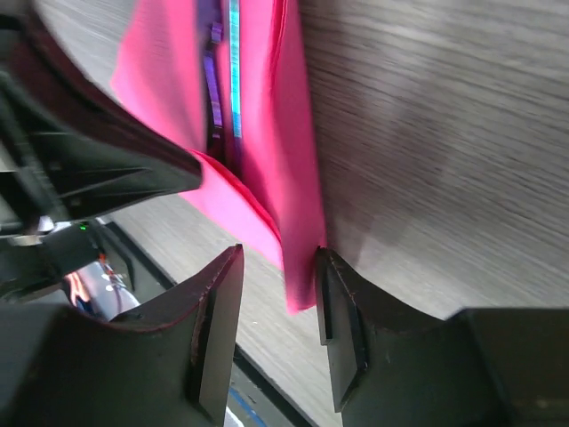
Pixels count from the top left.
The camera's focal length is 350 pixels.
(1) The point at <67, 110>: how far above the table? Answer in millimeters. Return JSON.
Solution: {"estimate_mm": 71}
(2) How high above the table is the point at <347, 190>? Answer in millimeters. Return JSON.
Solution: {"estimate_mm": 0}
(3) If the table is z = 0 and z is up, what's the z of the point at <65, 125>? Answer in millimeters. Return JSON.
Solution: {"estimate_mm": 75}
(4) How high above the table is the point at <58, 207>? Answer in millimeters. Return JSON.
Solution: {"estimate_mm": 86}
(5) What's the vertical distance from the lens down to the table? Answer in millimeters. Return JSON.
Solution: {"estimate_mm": 119}
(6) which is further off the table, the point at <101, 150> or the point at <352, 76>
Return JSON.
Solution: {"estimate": "point at <101, 150>"}
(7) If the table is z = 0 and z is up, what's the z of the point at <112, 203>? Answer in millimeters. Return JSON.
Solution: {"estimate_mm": 59}
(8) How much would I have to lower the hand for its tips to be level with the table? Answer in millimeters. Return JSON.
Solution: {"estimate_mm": 36}
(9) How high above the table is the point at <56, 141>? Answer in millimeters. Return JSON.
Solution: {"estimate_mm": 77}
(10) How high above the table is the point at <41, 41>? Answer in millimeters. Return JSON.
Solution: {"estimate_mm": 68}
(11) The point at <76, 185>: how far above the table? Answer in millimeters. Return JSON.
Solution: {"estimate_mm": 75}
